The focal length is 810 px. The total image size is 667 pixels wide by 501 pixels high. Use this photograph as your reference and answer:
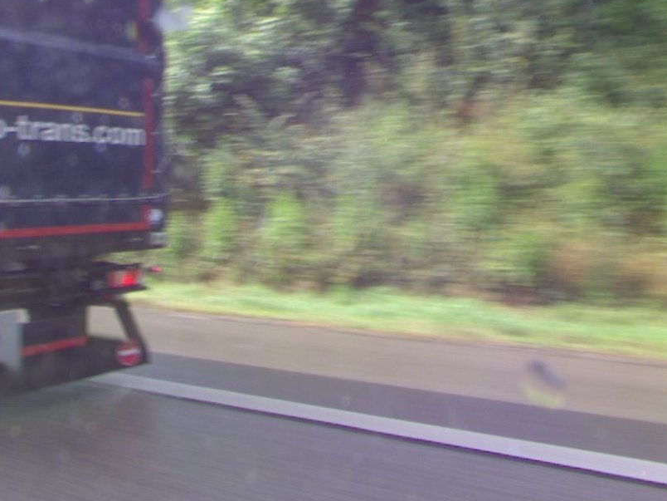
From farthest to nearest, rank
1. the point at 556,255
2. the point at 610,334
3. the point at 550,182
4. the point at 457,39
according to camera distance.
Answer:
the point at 457,39 → the point at 550,182 → the point at 556,255 → the point at 610,334

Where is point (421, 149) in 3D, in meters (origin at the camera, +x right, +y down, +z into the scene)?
(1.61, -1.75, 14.49)

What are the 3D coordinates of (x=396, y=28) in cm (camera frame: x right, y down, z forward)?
(139, -460, 1728)

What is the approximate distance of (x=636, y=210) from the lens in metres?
11.2

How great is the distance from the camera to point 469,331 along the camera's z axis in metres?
8.92

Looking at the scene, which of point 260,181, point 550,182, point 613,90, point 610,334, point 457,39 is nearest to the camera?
point 610,334

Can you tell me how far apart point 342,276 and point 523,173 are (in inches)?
123

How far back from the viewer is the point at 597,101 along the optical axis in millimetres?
13527

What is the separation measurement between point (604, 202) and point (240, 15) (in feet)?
39.6

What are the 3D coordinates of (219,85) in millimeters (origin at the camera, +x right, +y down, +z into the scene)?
(-2304, -3208, 16500)

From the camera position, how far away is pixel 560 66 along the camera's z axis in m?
15.2

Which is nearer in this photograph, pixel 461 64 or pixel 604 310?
pixel 604 310

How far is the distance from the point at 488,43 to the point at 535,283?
5543mm

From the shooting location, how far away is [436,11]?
18.1m

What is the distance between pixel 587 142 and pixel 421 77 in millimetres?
5610

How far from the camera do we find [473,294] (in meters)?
11.5

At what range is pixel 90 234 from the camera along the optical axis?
211 inches

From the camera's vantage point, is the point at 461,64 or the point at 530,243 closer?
the point at 530,243

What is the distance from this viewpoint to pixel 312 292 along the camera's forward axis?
42.3 feet

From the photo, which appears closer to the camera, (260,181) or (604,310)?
(604,310)

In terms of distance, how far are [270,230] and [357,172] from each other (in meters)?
1.82

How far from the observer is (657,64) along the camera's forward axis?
1335 cm

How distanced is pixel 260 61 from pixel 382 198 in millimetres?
4758
